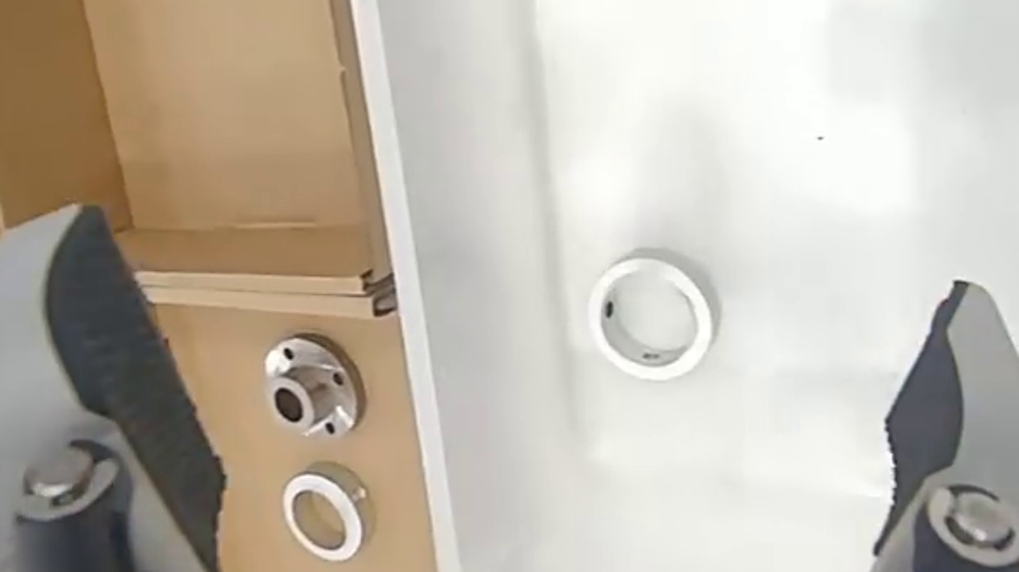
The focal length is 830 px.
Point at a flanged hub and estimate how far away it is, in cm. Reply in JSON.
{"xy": [311, 390], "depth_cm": 39.1}
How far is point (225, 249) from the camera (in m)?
0.364
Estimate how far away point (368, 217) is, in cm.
31.1
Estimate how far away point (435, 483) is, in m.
0.270
